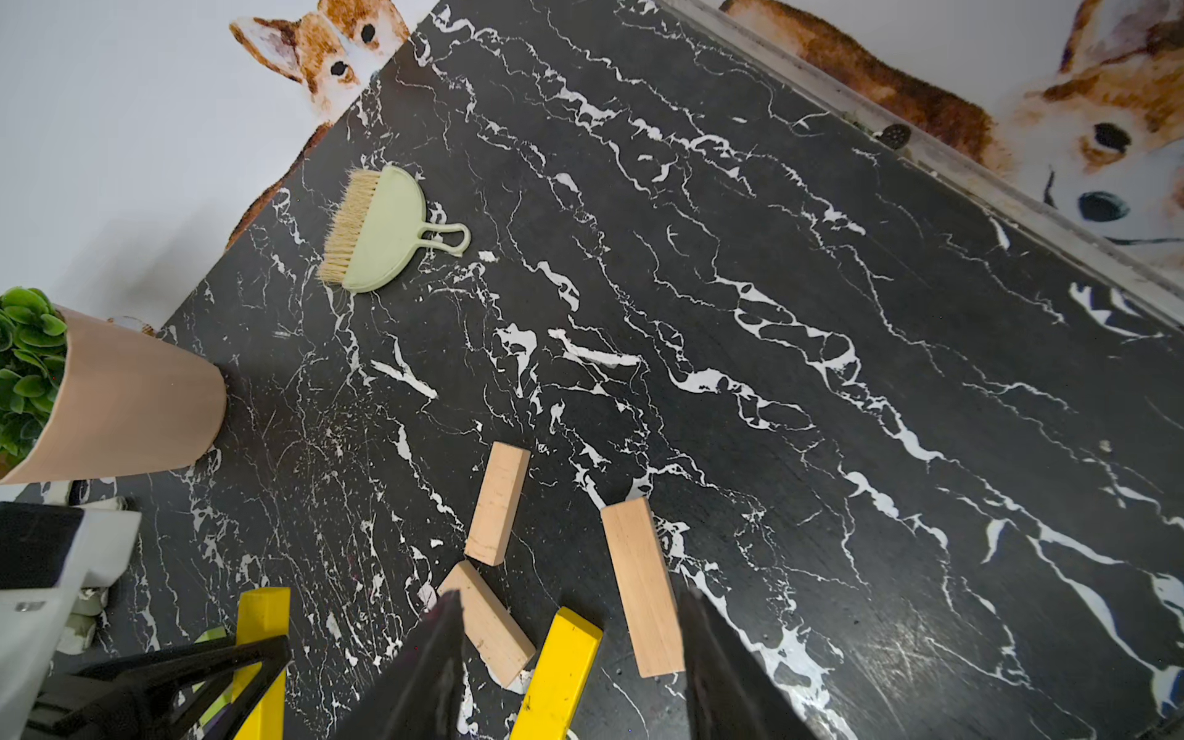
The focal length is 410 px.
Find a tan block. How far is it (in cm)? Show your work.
Position in the image: (640, 589)
Endpoints: (620, 594), (669, 582)
Apparent size = sqrt((669 - 620)^2 + (594 - 582)^2) = 50 px
Real size ≈ 3.0 cm
Depth = focal length * real size / apparent size = 410 * 3.0 / 50 = 24.6 cm
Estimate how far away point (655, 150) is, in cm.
31.7
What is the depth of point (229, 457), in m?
0.411
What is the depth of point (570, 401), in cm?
30.1
